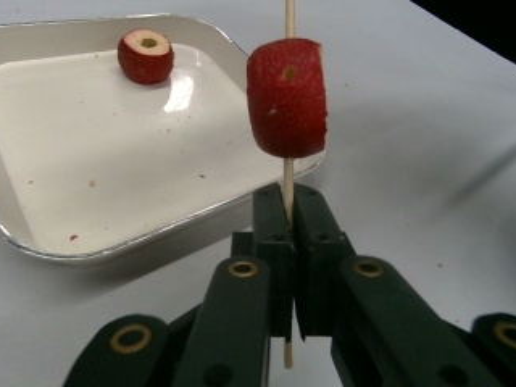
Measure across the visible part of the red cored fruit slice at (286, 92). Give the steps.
Physical size ≈ 2.4 cm
Edge pixels: (282, 41), (291, 156)
Apparent size = sqrt((291 - 282)^2 + (156 - 41)^2) = 115 px
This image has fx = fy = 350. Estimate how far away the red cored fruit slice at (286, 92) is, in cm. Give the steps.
Distance from the camera = focal length * physical size / apparent size = 350 * 2.4 / 115 = 7.3 cm
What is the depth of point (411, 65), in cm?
31.2
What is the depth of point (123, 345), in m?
0.05
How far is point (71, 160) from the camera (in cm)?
15.7
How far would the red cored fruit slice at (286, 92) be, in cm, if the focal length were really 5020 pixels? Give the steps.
Distance from the camera = focal length * physical size / apparent size = 5020 * 2.4 / 115 = 104.8 cm
